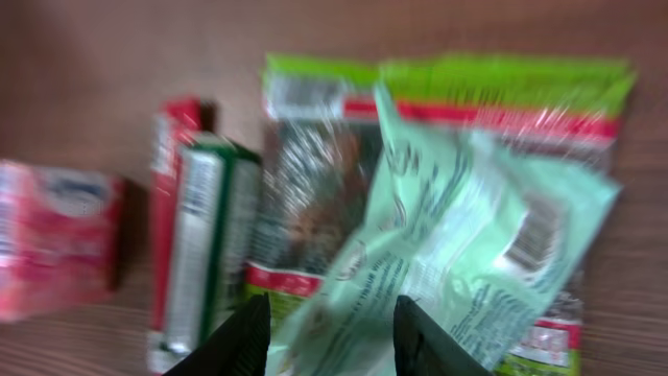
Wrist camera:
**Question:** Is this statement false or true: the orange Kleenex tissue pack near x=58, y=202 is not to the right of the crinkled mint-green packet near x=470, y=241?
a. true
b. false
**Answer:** a

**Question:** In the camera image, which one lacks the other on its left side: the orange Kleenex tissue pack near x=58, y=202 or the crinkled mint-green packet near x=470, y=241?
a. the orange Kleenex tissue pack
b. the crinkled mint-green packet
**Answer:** a

